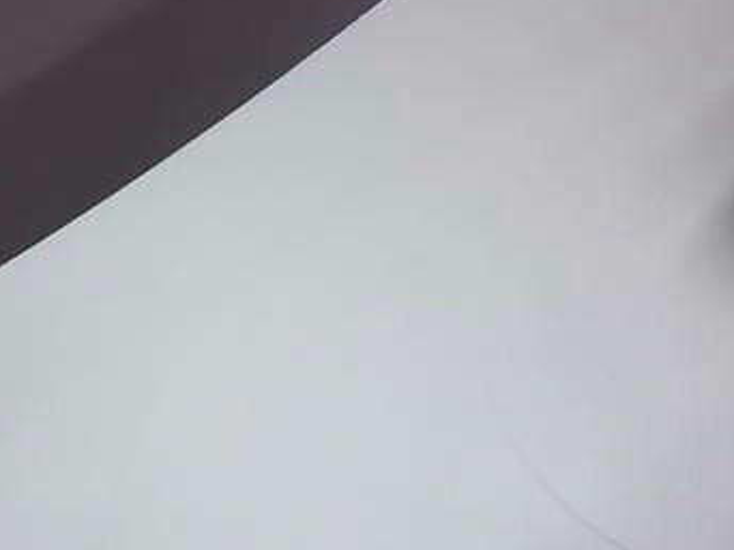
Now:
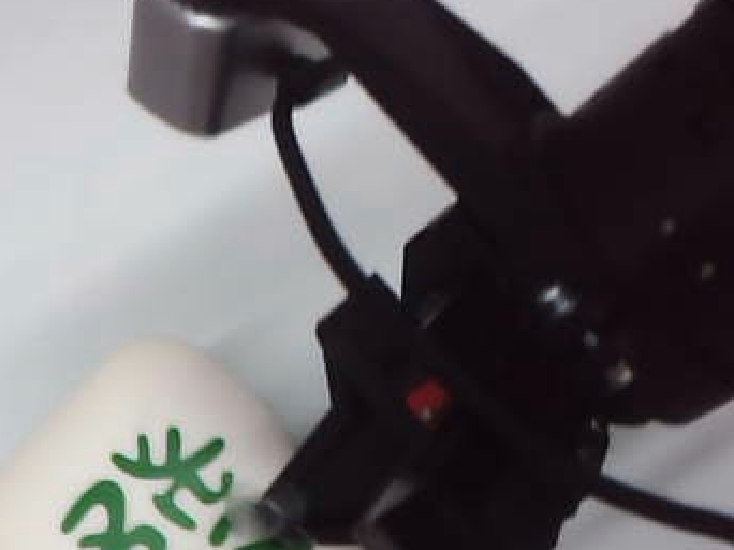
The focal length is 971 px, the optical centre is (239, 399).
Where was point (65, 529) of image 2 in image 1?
out of view
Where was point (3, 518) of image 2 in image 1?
out of view
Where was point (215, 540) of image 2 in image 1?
out of view
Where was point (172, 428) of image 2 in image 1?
out of view
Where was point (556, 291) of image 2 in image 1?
moved
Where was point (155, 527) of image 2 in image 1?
out of view
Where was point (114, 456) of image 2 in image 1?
out of view
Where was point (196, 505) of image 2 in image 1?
out of view
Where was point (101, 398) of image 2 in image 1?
out of view
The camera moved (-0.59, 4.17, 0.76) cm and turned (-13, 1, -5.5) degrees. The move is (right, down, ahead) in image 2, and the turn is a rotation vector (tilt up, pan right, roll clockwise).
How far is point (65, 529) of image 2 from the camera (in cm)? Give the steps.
Match in image 1: out of view, so can't triangulate
Estimated depth ≈ 24.2 cm
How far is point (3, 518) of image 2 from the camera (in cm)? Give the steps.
Match in image 1: out of view, so can't triangulate
Estimated depth ≈ 24.8 cm
